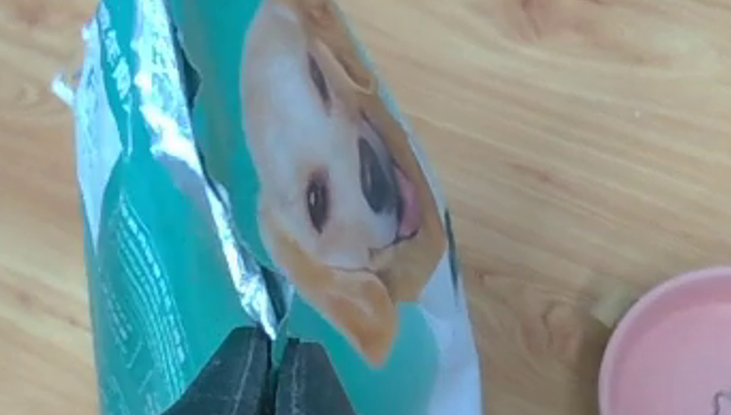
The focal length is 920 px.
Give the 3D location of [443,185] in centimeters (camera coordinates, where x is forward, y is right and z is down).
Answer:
(53.8, 4.5, -1.3)

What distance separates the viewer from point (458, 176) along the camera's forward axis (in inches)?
21.19

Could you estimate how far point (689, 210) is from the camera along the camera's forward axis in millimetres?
511

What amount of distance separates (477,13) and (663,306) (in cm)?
22.7

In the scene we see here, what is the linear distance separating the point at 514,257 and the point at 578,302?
4.2 centimetres

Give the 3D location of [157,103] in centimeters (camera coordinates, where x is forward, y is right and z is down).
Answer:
(15.0, -3.4, -1.7)

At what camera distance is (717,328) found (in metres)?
0.458

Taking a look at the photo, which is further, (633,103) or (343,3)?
(343,3)

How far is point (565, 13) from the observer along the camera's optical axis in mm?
573

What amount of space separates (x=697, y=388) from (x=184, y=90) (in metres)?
0.372

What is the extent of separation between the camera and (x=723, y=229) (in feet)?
1.655

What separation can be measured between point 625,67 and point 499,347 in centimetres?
18.6

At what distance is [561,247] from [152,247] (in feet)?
1.267

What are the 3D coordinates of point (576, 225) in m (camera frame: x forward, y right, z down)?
(0.516, 0.116, 0.010)

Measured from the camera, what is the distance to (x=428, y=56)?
1.885 feet

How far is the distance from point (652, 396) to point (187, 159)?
14.21 inches

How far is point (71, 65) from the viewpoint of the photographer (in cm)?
61.0

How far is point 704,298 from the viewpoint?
1.499 feet

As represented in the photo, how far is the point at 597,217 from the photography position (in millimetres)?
517
